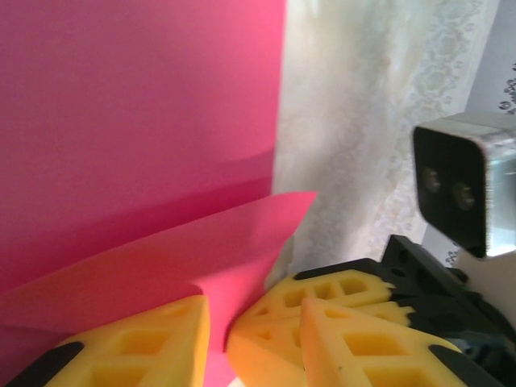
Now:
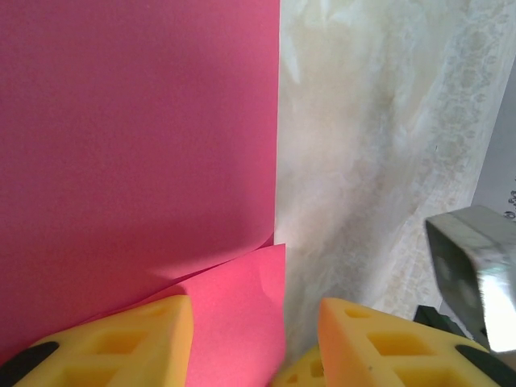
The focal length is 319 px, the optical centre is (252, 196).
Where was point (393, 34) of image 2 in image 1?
out of view
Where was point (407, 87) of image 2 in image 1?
[400, 58]
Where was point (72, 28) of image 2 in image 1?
out of view
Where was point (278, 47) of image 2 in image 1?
out of view
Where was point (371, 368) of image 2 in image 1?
on the gripper
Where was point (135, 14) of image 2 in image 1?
out of view
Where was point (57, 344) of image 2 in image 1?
on the gripper
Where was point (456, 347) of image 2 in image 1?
on the gripper
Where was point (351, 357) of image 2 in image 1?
on the gripper
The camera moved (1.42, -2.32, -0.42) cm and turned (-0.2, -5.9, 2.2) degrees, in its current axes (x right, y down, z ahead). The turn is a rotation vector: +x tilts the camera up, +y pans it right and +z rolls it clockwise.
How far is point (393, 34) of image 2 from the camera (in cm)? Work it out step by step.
Same point in image 1: out of view, so can't triangulate
Depth by eye ≈ 14.8 cm
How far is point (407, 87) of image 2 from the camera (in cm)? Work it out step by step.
Same point in image 1: (400, 58)
Lens distortion: small
Corrected for the turn = (400, 58) rotated by (0.2, 5.9, -2.2) degrees = (436, 42)
Disparity in y = 42 - 87 = -45 px
Pixels from centre = 42 - 196 = -154 px
Depth = (focal length · move down - pixels from centre · move ahead) / disparity = (319 · (-2.32) - (-154) · (-0.42)) / (-45) = (-740.08 - 64.68) / (-45) = -804.76 / (-45) = 17.9 cm
